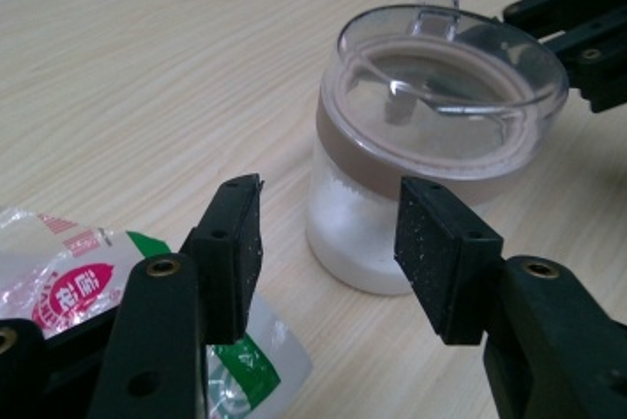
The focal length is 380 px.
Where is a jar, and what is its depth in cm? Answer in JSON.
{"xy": [463, 126], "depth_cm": 12.4}
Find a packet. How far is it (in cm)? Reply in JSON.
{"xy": [37, 267], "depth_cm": 14.1}
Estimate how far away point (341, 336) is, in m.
0.178
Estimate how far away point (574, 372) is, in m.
0.052
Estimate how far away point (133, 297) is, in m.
0.065
